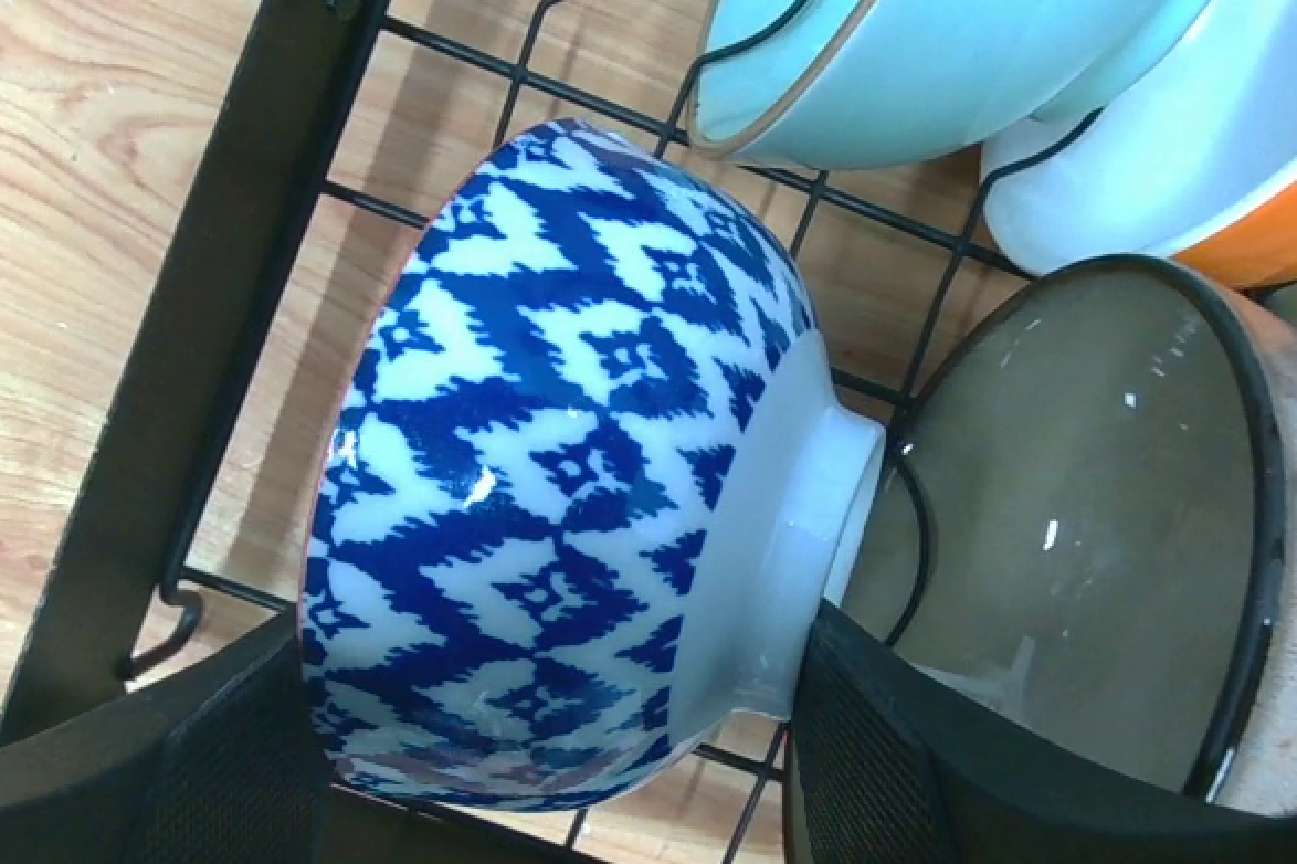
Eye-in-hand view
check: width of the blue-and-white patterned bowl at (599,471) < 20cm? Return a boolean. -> true
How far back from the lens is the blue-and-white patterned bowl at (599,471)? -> 11.1cm
